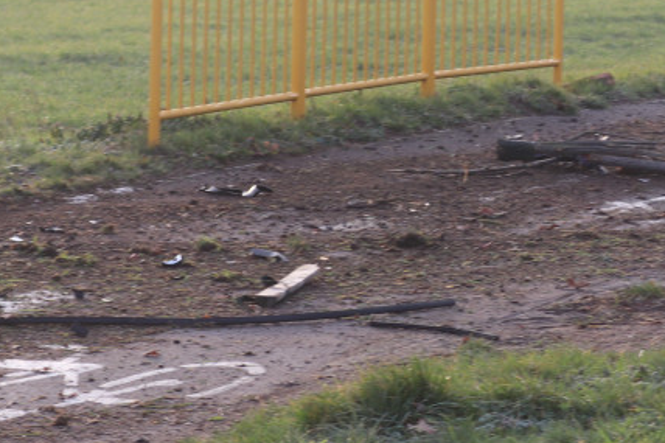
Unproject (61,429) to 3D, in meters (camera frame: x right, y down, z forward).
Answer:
(-0.97, 0.74, 5.20)

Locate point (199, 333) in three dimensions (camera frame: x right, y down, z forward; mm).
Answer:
(-581, 488, 6339)

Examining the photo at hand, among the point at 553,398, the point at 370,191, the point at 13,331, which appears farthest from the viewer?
the point at 370,191

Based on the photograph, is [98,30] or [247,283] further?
[98,30]

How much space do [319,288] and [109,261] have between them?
1.14m

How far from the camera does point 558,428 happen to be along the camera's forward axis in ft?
15.8

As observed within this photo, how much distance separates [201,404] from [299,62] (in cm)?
544

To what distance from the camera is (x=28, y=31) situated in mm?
16649

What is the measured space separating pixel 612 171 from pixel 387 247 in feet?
7.34

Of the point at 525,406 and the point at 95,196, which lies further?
the point at 95,196

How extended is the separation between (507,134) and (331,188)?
2.07 m

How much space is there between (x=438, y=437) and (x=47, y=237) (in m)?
3.55

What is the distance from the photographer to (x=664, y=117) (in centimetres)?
1100

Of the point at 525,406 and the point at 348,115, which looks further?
the point at 348,115

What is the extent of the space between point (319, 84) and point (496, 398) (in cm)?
618

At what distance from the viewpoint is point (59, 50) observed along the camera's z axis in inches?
596

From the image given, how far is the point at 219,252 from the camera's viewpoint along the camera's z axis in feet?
24.9

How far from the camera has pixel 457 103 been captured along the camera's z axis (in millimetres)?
11146

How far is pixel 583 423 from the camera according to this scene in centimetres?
488

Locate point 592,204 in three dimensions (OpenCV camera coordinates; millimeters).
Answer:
(1559, -101, 8476)

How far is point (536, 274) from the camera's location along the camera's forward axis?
711cm

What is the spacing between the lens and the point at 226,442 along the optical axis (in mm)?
4915

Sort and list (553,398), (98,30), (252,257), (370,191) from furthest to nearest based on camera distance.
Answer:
(98,30)
(370,191)
(252,257)
(553,398)
